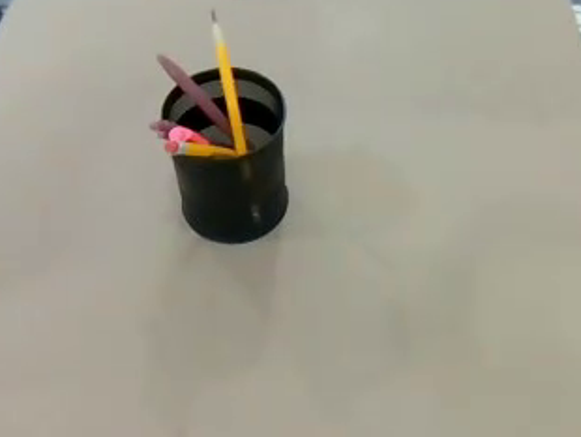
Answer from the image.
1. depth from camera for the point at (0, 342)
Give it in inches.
roughly 18.2 inches
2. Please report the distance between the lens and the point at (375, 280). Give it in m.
roughly 0.486 meters
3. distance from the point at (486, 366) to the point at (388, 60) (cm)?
roughly 30.2 centimeters
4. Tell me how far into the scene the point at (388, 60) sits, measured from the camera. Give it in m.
roughly 0.614 meters
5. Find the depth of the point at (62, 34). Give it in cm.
roughly 64.6 centimeters
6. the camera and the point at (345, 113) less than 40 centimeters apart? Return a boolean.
false
